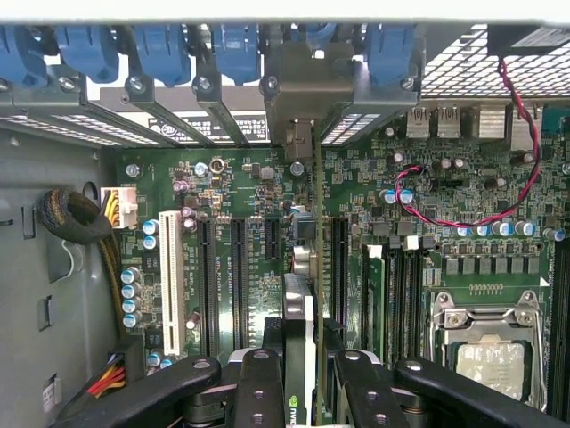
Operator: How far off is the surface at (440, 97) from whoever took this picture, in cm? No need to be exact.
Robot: About 18 centimeters.
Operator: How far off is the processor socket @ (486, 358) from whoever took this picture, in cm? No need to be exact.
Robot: About 22 centimeters.
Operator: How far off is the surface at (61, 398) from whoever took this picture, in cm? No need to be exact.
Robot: About 17 centimeters.
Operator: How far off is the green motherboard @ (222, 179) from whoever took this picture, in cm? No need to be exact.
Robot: About 22 centimeters.
